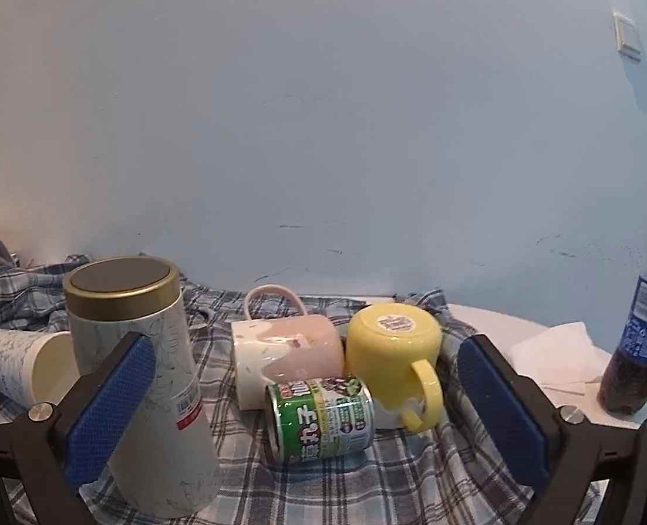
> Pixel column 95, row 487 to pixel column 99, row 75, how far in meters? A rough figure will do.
Approximately 0.60 m.
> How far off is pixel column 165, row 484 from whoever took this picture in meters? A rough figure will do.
It's roughly 0.18 m from the lens.
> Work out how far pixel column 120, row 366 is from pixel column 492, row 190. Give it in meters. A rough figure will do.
About 0.59 m.
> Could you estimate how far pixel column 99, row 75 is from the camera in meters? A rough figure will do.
The depth is 0.47 m.
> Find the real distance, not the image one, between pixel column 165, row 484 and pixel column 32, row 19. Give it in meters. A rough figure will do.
Around 0.81 m, point to point.
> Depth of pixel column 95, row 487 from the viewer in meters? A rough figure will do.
0.19 m from the camera.
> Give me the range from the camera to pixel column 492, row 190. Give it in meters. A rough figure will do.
Roughly 0.55 m.
